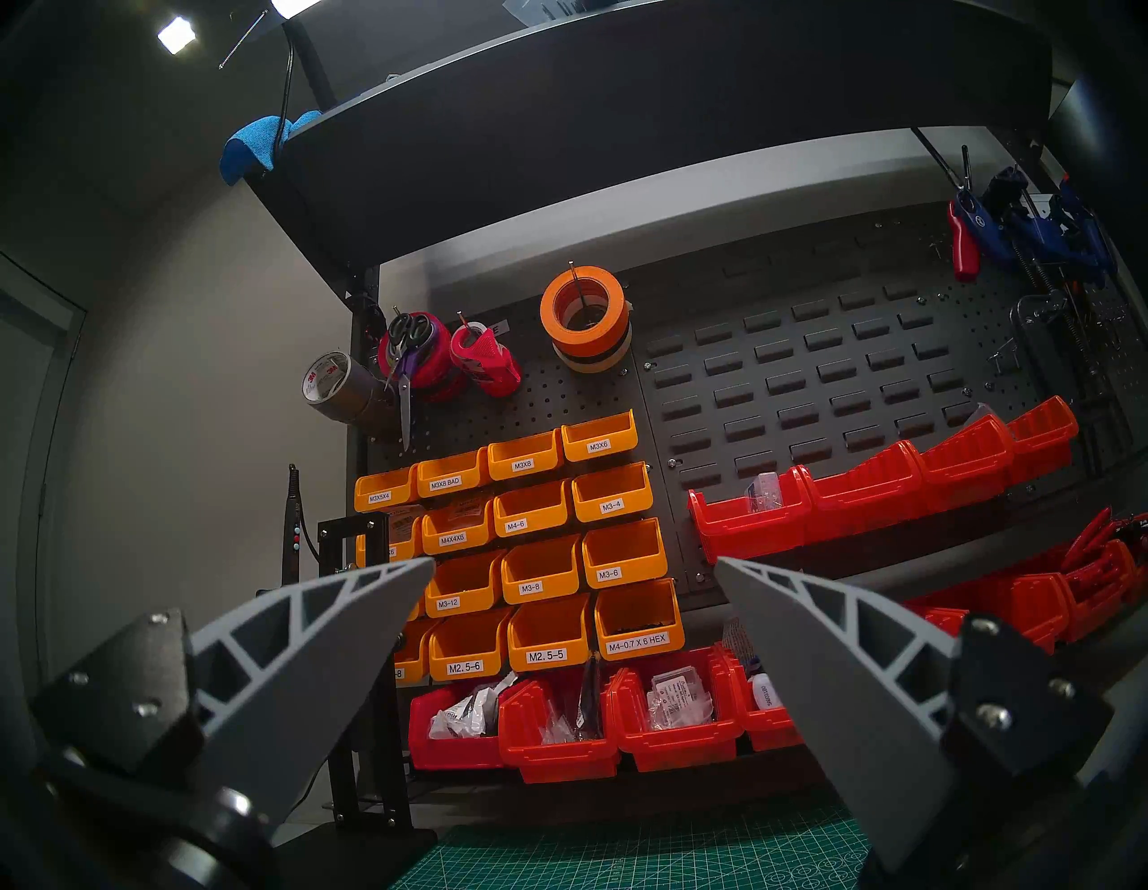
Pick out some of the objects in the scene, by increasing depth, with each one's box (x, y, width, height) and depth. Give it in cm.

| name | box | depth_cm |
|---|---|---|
| green cutting mat | [392, 803, 476, 87] | 27.0 |
| red plastic bin | [726, 653, 77, 98] | 31.2 |
| red plastic bin | [606, 644, 137, 128] | 34.6 |
| red plastic bin | [914, 415, 100, 98] | 35.2 |
| red plastic bin | [795, 441, 129, 101] | 36.7 |
| red plastic bin | [408, 677, 107, 93] | 38.6 |
| red plastic bin | [498, 666, 122, 117] | 38.7 |
| red plastic bin | [688, 467, 124, 97] | 39.2 |
| clear plastic bag | [541, 698, 34, 47] | 40.1 |
| clear plastic bag | [647, 666, 66, 64] | 41.4 |
| clear plastic bag | [746, 472, 37, 40] | 41.8 |
| blue cloth | [220, 111, 100, 74] | 49.8 |
| gray tape roll | [301, 351, 98, 86] | 56.3 |
| black pegboard | [369, 204, 779, 405] | 58.4 |
| scissors | [387, 307, 48, 144] | 59.7 |
| orange tape roll | [540, 266, 92, 107] | 60.9 |

